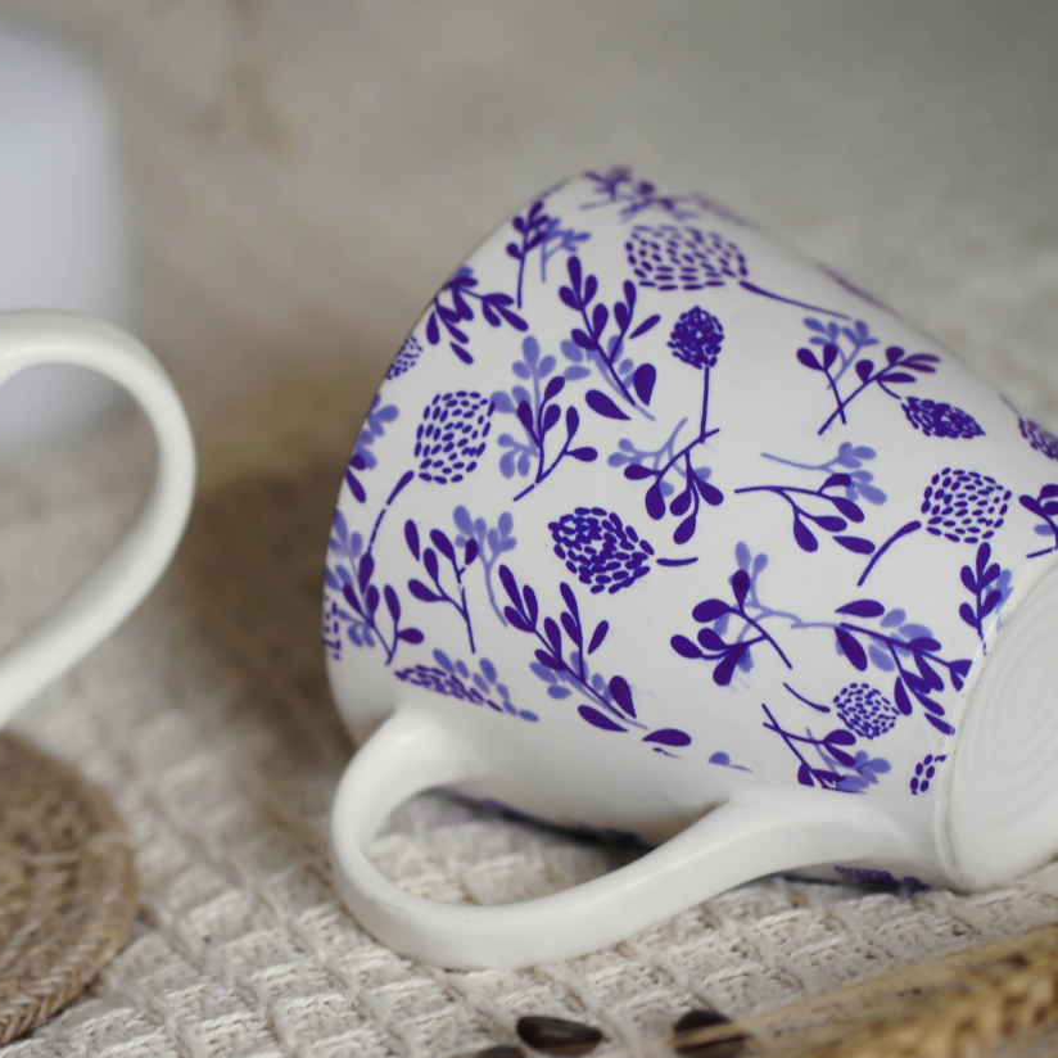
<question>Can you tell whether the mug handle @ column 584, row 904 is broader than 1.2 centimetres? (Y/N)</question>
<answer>Y</answer>
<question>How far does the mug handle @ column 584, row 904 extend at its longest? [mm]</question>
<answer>74 millimetres</answer>
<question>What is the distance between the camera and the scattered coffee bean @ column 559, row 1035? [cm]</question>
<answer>32.4 centimetres</answer>
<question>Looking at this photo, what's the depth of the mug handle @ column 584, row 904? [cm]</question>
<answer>32.9 centimetres</answer>
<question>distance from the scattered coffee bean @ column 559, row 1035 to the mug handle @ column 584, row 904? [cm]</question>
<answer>1.7 centimetres</answer>
